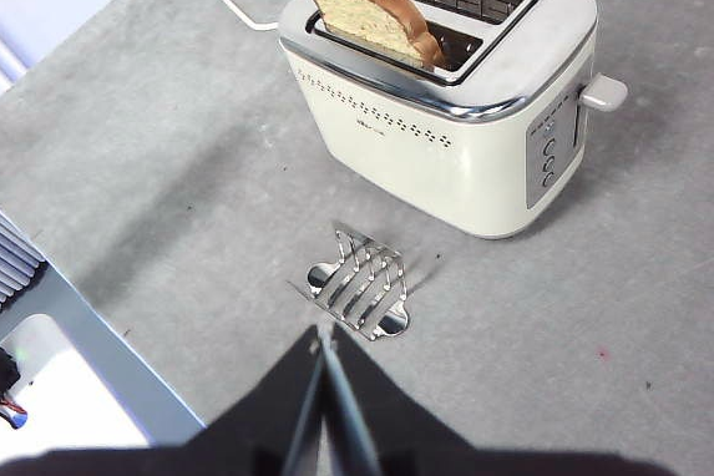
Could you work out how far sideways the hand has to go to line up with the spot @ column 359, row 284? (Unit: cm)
3.3 cm to the right
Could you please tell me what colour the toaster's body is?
The toaster's body is cream, or off-white.
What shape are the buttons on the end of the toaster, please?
The buttons are round.
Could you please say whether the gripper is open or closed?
The gripper looks closed, with its fingertips together.
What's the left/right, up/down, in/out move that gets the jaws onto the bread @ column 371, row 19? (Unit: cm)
3.4 cm to the right, 6.7 cm up, 33.5 cm forward
